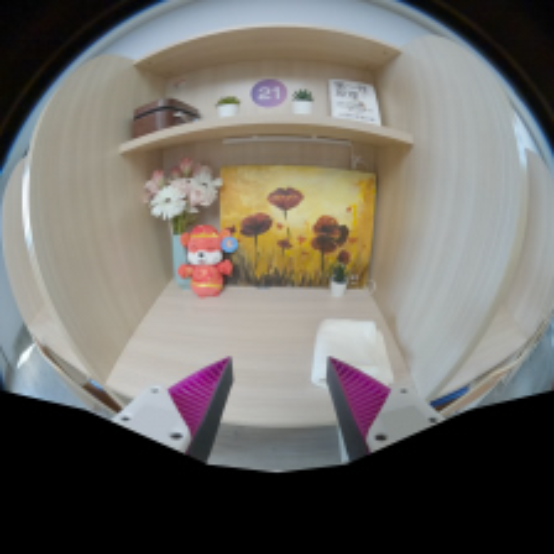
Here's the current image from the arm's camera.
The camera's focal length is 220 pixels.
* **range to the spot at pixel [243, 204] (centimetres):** 64.1
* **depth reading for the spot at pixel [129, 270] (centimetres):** 51.4
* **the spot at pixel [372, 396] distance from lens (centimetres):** 9.3
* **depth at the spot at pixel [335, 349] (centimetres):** 44.4
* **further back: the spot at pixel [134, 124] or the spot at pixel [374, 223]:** spot at pixel [374, 223]
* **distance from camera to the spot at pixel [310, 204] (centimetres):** 63.2
